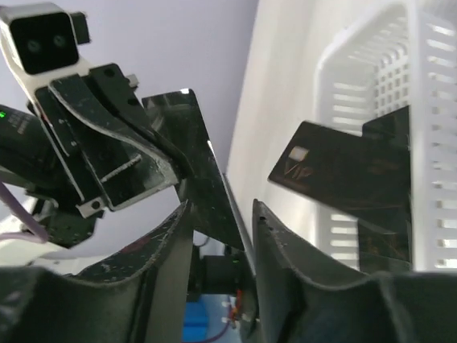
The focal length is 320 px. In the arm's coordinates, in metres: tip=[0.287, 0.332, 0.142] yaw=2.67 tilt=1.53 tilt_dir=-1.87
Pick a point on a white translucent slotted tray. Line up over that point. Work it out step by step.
White translucent slotted tray: pixel (393, 61)
Going straight down, the gripper lands at: (439, 230)
Error right in the picture ≈ 0.013 m, ignoring height (the point only appears left of the landing spot because of the viewpoint)
Error up in the picture ≈ 0.121 m
Picture right, in the arm's axes = (cos(yaw), sin(yaw)) = (cos(2.67), sin(2.67)) = (-0.891, 0.454)
Picture up, in the arm's axes = (-sin(yaw), cos(yaw)) = (-0.454, -0.891)
Move = error right * picture right + error up * picture up = 0.013 * (-0.891, 0.454) + 0.121 * (-0.454, -0.891) = (-0.067, -0.102) m
New position = tip + move = (0.287, 0.332) + (-0.067, -0.102) = (0.220, 0.230) m
Length of the move = sqrt((-0.067)^2 + (-0.102)^2) = 0.122 m
Lined up before moving (within 0.02 m)? 0.122 >= 0.02, so no
